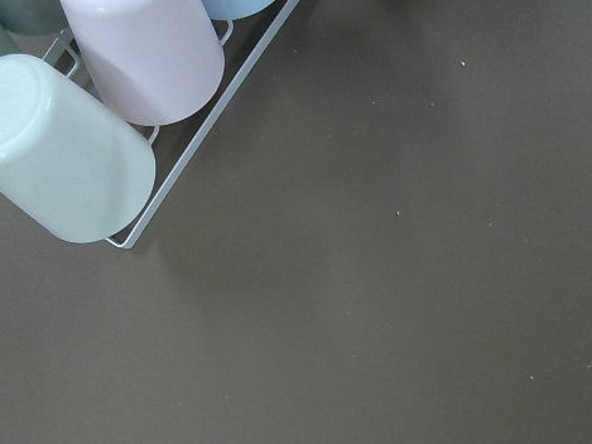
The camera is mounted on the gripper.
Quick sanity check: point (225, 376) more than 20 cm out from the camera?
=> yes
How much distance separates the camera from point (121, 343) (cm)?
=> 40.1 cm
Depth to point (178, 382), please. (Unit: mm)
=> 393 mm
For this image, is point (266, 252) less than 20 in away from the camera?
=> yes
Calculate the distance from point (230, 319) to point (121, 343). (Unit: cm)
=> 7.9 cm
